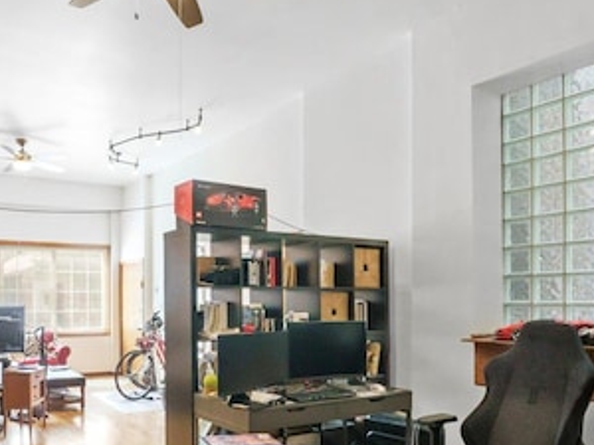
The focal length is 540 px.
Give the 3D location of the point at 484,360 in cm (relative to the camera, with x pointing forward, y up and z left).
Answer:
(356, -88, -111)

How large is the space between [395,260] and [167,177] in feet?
14.7

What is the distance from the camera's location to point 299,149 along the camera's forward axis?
5.63m

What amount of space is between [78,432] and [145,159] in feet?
13.2

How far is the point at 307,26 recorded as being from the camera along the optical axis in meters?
4.29

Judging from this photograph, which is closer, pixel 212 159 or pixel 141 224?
pixel 212 159

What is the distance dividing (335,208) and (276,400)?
2288 mm

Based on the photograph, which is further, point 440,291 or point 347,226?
point 347,226

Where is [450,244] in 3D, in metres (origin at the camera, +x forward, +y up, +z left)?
(4.09, -0.18, -1.01)

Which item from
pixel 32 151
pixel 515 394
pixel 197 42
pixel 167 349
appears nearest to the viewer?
pixel 515 394

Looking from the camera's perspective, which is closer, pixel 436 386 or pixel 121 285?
pixel 436 386

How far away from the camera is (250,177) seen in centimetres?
631

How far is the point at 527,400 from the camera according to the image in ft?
9.68

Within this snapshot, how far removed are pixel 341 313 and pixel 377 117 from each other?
1648 millimetres

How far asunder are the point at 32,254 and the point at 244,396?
630cm

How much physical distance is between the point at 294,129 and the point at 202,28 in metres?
1.80

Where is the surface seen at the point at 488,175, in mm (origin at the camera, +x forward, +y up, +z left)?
(4088, 282, -1225)

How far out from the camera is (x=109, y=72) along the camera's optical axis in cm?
466

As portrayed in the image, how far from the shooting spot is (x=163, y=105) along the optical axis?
5611 millimetres

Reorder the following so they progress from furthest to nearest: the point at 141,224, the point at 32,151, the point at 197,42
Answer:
1. the point at 141,224
2. the point at 32,151
3. the point at 197,42

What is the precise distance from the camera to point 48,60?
4.34 m

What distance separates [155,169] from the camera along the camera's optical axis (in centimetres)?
808

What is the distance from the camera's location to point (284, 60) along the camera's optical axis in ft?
15.8
